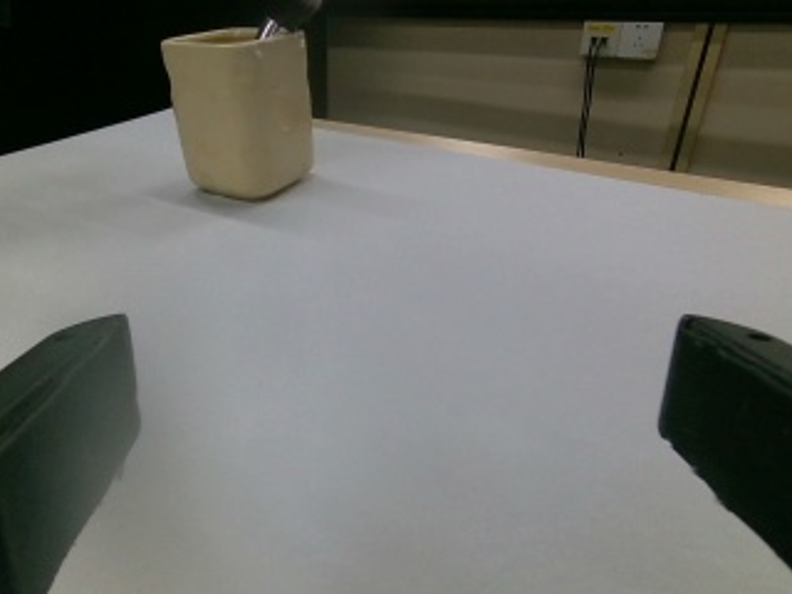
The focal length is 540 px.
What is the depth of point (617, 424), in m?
0.196
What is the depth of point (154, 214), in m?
0.390
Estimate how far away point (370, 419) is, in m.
0.206
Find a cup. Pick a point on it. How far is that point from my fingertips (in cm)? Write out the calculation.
Where the fingertips would meet: at (390, 327), depth ≈ 11.2 cm
Cup: at (236, 117), depth ≈ 36.1 cm
Ahead = object depth − fingertip depth = 36.1 − 11.2 = 24.9 cm
Right of the fingertips ≈ -8.4 cm
Down from the fingertips ≈ -12.6 cm
Distance = √(ahead² + right² + down²) = √(24.9² + (-8.4)² + (-12.6)²) = 29.1 cm
